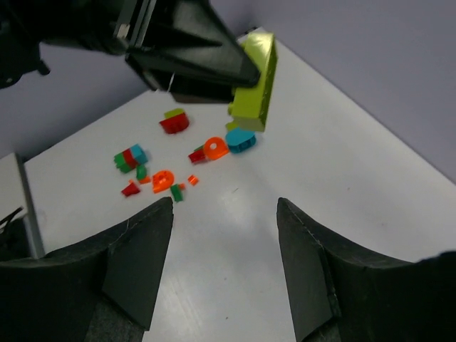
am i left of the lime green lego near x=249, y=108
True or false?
true

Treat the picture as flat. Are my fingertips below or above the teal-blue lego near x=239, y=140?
below

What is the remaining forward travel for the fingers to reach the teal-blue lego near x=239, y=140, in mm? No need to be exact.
320mm

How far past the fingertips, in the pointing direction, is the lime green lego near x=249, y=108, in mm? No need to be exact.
72mm

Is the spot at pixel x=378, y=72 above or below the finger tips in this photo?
above

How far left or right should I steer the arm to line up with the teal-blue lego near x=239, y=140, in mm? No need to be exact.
right: 15mm

